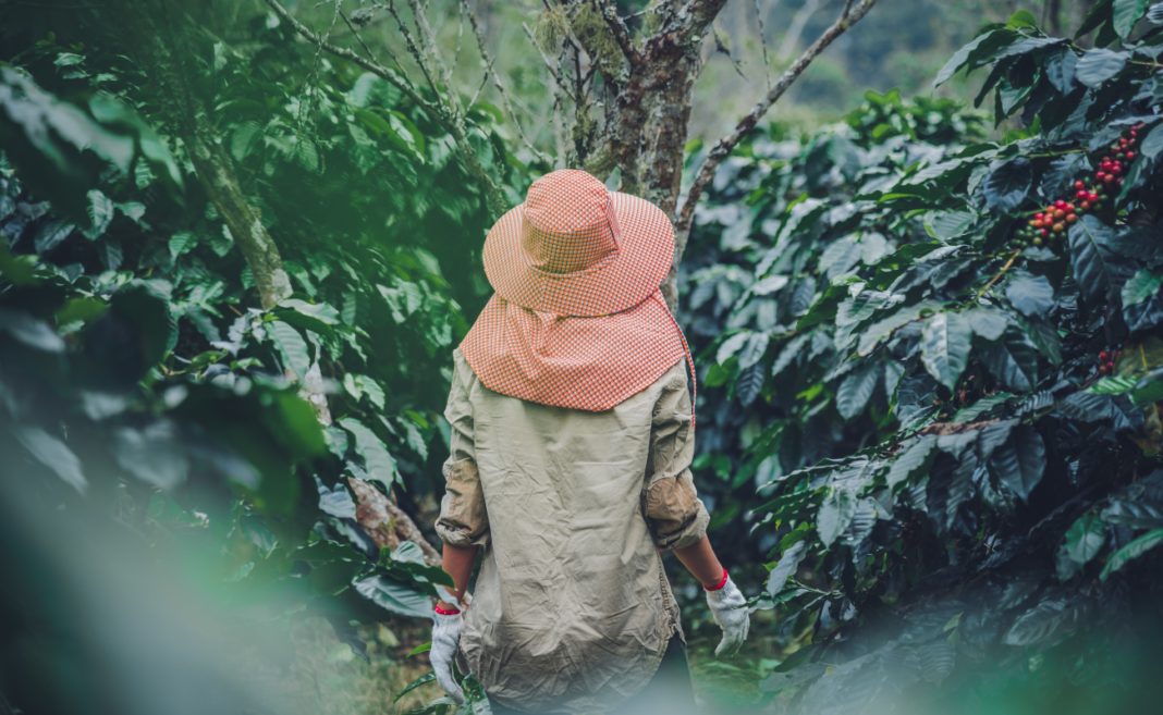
the orange checkered hat at column 577, row 298 width estimate: 1.1 ft
max dimension of the rolled-up sleeve at column 462, row 471: 1.2 ft
camera range to the orange checkered hat at column 577, row 298: 4.8 ft
est. distance the white glove at column 447, row 652 to the green leaf at column 1096, row 260: 4.4 ft
d(the hat brim at column 591, row 280, the rolled-up sleeve at column 462, row 471): 1.4 ft
